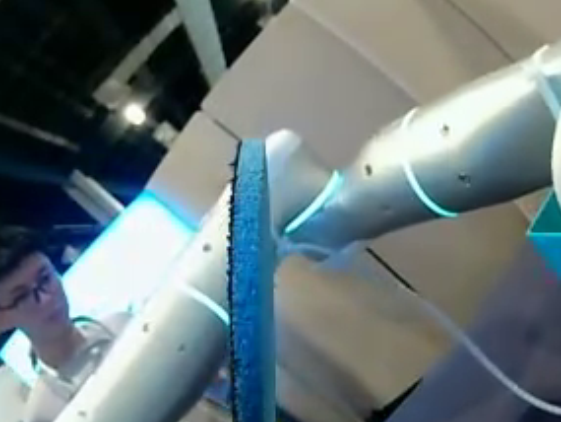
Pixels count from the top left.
How far does the camera sit from the surface at (52, 28)?
A. 3.18 metres
B. 4.46 metres
C. 6.28 metres
D. 8.83 metres
Answer:
B
Guess how far the surface at (223, 28) is from the lens.
A. 12.69 metres
B. 6.33 metres
C. 8.96 metres
D. 17.98 metres
Answer:
B
distance camera the surface at (443, 409)
A. 0.38 metres
B. 0.74 metres
Answer:
B
quick q: the surface at (422, 66) under 1.3 metres from the cam?
A. No
B. Yes
Answer:
A
For this image, is the surface at (168, 64) less than 15 metres away from the camera?
A. No
B. Yes
Answer:
B
